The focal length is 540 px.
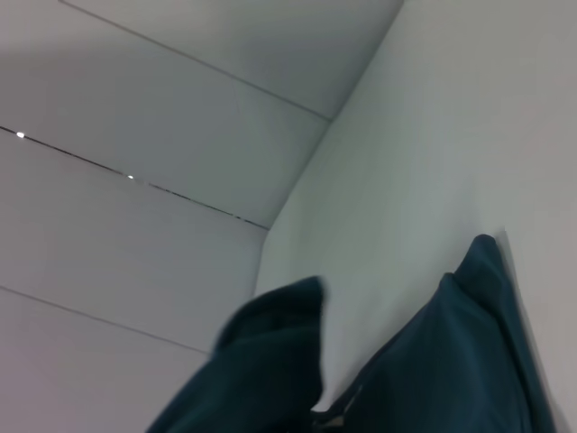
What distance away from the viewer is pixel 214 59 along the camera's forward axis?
107.7cm

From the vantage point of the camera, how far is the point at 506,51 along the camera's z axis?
20.30 inches

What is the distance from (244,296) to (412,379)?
828mm

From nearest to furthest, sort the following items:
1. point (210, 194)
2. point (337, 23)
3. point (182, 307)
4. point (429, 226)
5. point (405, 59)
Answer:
point (429, 226) → point (405, 59) → point (337, 23) → point (182, 307) → point (210, 194)

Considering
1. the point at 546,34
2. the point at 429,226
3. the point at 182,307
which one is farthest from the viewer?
the point at 182,307

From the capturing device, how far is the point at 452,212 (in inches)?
19.58

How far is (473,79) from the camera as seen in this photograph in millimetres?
563

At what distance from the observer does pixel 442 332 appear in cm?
42.4

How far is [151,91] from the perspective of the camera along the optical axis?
1.145 m

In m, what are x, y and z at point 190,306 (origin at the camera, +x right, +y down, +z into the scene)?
(-0.222, 0.188, 1.175)

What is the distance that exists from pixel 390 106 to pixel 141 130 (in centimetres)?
63.3

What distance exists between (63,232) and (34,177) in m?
0.160

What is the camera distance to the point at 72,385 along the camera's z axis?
0.989 metres

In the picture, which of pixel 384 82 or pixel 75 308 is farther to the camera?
pixel 75 308

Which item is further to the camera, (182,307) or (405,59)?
(182,307)

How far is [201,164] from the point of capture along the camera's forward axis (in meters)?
1.268

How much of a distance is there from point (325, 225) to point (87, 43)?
61.1 centimetres

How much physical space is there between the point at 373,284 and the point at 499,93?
239 millimetres

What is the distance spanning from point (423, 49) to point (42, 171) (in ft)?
2.951

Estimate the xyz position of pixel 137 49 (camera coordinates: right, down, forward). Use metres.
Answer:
(-0.307, -0.333, 1.081)

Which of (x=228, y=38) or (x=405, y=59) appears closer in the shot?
(x=405, y=59)

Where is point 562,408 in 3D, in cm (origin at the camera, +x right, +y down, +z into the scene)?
(14.4, 10.2, 29.6)

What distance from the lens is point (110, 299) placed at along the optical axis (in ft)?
3.670
